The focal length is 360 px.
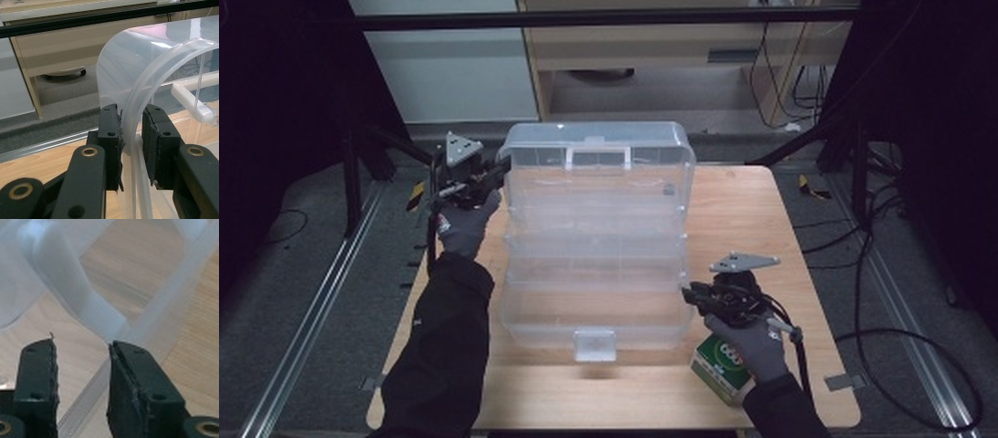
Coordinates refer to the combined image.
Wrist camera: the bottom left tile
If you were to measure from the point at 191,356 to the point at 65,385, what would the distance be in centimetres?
8.0

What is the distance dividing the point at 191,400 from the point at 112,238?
145 mm

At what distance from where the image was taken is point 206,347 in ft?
0.773

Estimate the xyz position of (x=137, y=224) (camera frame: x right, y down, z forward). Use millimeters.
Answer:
(20, -83, 301)

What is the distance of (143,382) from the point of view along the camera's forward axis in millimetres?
83

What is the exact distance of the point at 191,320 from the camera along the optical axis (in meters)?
0.247

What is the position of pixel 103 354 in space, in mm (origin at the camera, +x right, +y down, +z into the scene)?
(-4, 16, 231)

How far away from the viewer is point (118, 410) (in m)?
0.094

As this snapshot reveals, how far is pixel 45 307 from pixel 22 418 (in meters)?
0.184

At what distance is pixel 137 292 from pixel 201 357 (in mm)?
63

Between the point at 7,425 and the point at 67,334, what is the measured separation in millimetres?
172

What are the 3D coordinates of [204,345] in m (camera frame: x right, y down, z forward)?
(0.058, 0.011, 0.236)

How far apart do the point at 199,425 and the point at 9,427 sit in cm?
3.8

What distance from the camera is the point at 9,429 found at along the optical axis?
68mm

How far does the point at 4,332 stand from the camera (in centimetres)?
23.9

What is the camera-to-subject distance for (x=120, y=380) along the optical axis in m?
0.094

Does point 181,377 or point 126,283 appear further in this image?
point 126,283

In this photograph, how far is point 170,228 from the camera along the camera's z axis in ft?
0.980

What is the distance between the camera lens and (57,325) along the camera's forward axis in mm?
244
